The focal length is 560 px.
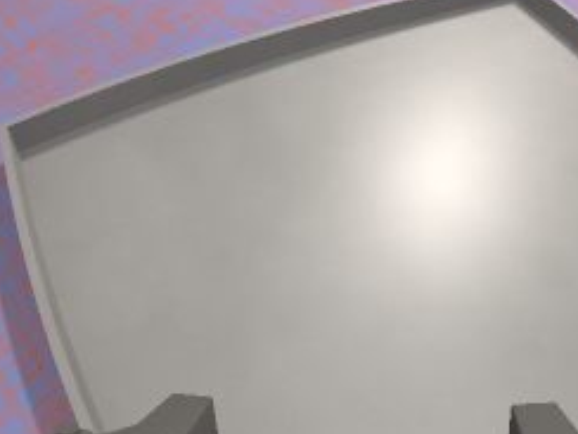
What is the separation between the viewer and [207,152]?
20.7 cm

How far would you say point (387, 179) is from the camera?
0.656ft

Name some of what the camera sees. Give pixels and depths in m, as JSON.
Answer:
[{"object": "tray", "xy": [463, 285], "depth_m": 0.174}]

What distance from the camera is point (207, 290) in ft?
0.571

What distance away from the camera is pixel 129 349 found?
16.2 centimetres

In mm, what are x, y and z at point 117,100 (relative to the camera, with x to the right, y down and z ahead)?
(-69, -45, 215)

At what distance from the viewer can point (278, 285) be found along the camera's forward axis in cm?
17.5

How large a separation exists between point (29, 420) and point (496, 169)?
0.603ft

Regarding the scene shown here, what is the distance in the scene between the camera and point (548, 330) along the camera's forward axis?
0.163 metres

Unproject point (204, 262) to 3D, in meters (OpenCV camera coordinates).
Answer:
(-0.027, 0.014, 0.180)

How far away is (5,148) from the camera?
7.49 inches

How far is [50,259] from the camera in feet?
0.591
